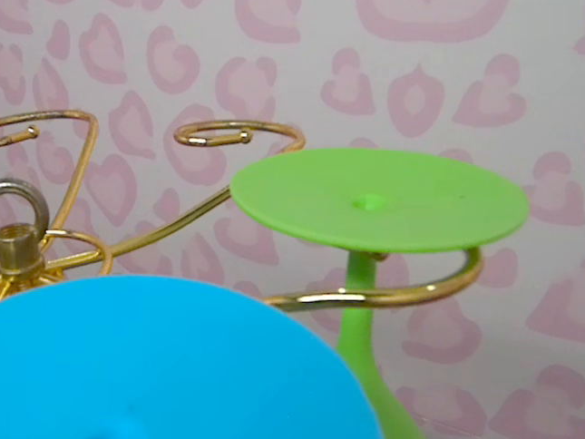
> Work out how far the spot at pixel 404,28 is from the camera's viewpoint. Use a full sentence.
Measured from the camera, the spot at pixel 404,28 is 0.482 m away.
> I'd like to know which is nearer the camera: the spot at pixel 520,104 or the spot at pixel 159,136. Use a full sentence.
Of the spot at pixel 520,104 and the spot at pixel 159,136, the shallower in depth is the spot at pixel 520,104.
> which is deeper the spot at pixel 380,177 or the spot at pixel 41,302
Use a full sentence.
Comparing the spot at pixel 380,177 with the spot at pixel 41,302, the object at greater depth is the spot at pixel 380,177.
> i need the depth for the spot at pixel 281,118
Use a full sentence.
The spot at pixel 281,118 sits 0.538 m from the camera.
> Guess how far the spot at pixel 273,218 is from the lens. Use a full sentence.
In this image, the depth of the spot at pixel 273,218 is roughly 0.153 m.
